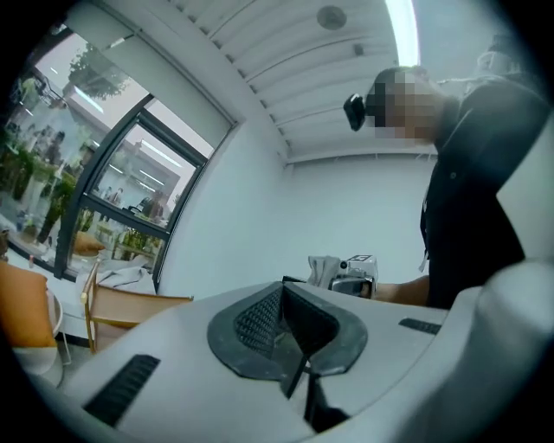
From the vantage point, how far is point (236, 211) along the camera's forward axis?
4.491ft

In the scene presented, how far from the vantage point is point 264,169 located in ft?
5.859

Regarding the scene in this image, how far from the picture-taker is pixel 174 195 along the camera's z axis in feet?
3.535

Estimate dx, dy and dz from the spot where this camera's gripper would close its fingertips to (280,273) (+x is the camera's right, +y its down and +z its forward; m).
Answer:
(-0.005, 0.594, 1.391)

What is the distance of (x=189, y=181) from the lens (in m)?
1.191

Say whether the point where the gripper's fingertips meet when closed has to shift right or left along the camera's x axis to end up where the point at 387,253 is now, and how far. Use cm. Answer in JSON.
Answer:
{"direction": "right", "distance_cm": 105.7}

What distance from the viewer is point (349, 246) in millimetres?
1276

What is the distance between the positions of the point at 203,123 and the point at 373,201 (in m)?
2.153

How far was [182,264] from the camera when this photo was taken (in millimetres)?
873

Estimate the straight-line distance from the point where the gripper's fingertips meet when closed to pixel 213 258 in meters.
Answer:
1.221

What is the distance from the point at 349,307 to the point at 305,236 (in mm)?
1519

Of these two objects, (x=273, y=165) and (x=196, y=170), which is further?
(x=273, y=165)

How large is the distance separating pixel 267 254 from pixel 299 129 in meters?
1.875

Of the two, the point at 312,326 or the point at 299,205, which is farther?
the point at 299,205

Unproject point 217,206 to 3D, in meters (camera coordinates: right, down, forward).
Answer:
(-0.589, -0.129, 1.172)

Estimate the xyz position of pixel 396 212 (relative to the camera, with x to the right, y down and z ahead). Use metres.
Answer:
(1.271, -0.082, 1.143)

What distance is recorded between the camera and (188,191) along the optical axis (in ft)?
3.783

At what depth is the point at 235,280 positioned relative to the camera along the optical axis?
4.272ft

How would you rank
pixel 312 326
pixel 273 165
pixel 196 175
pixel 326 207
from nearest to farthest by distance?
pixel 312 326 → pixel 196 175 → pixel 326 207 → pixel 273 165

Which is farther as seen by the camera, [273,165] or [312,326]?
[273,165]

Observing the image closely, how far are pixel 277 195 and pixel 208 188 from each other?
1124 mm

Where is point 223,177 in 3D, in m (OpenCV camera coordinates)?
(-0.565, -0.426, 1.229)

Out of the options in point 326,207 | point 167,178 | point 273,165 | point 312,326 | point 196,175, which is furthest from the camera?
point 273,165

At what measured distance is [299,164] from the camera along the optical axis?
2.089 metres

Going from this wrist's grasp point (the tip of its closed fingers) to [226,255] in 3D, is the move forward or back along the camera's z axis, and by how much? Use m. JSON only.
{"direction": "forward", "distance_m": 1.122}

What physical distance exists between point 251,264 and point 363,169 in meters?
1.906

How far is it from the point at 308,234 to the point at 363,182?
0.960m
